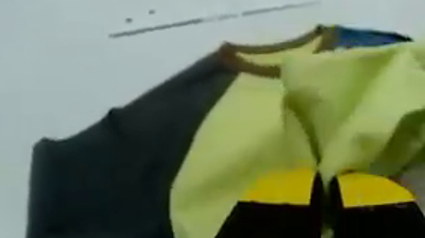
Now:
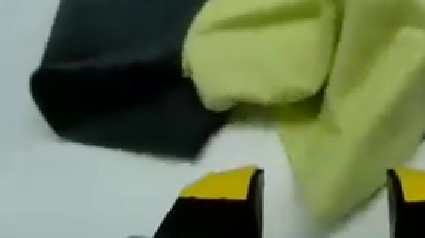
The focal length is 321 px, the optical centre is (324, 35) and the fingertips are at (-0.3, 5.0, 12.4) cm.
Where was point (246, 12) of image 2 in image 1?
[232, 158]
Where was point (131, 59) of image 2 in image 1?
[117, 230]
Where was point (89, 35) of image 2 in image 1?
[69, 200]
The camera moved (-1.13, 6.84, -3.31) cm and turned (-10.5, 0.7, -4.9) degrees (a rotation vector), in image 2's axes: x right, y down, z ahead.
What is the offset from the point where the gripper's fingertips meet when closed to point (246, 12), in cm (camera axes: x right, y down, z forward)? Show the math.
Same point in image 1: (232, 158)
Lens distortion: too large to triangulate
Estimated depth ≈ 26.4 cm
Right of the camera = (x - centre x) × depth / focal length = (246 - 324) × 26.4 / 321 = -6.4 cm
Down from the camera = (y - centre y) × depth / focal length = (12 - 35) × 26.4 / 321 = -1.9 cm
From the fingertips = (right, down, depth) - fingertips = (-6.4, -1.9, 26.4) - (-0.3, 5.0, 12.4) = (-6.1, -6.9, 14.0) cm
Between the fingers? no
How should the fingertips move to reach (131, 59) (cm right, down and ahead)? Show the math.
Same point in image 1: (117, 230)
Lens distortion: too large to triangulate
Estimated depth ≈ 18.7 cm
Right of the camera ≈ -12.9 cm
Down from the camera ≈ 1.6 cm
From the fingertips = (right, down, depth) - fingertips = (-12.9, 1.6, 18.7) - (-0.3, 5.0, 12.4) = (-12.6, -3.4, 6.3) cm
Between the fingers? no
